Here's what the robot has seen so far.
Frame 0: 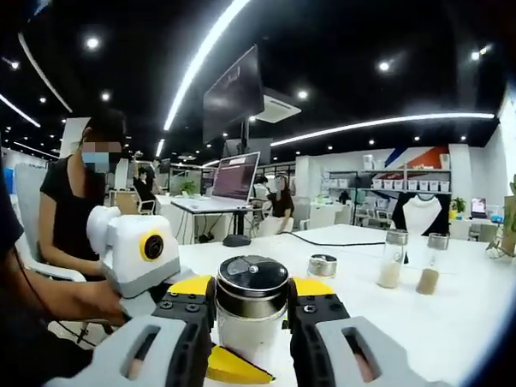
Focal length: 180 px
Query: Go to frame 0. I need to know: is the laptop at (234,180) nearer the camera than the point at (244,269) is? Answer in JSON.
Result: {"result": false}
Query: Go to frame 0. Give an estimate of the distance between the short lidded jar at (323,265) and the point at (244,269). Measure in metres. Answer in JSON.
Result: {"result_m": 0.17}
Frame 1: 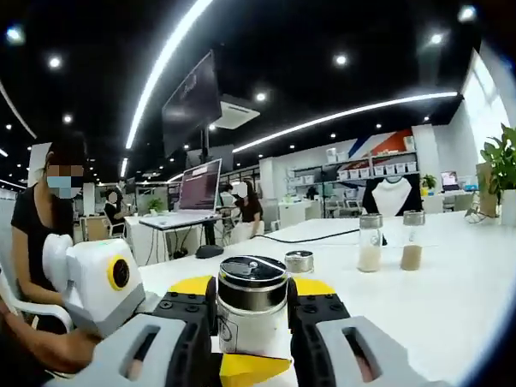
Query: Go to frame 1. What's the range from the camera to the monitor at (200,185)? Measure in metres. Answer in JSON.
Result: {"result_m": 0.82}
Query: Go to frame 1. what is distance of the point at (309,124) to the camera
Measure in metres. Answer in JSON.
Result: {"result_m": 3.88}
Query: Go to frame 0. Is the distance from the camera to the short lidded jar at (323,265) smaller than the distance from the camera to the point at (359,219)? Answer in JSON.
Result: {"result": true}
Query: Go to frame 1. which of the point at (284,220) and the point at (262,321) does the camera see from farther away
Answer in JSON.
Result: {"result": "point at (284,220)"}
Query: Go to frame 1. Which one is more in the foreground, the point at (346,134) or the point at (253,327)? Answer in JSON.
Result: {"result": "point at (253,327)"}
